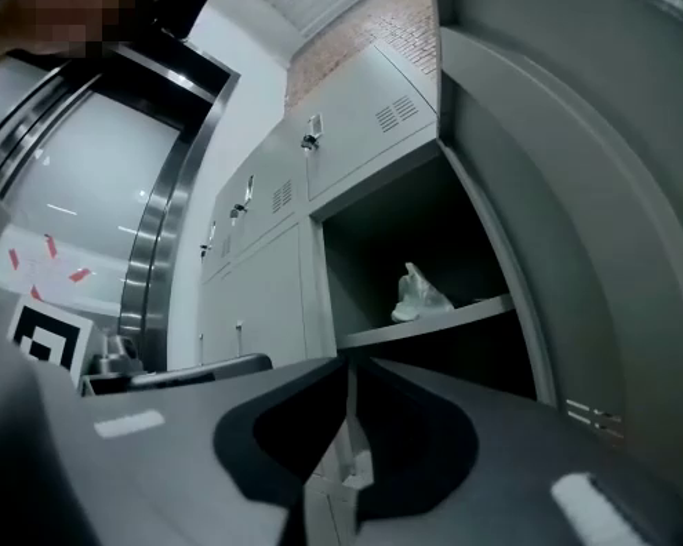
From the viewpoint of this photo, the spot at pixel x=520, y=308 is 5.7 in away.
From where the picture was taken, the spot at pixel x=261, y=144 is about 24.6 in away.
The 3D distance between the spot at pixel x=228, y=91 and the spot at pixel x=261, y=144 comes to 43.2 in.
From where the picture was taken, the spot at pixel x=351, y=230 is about 15.4 in away.
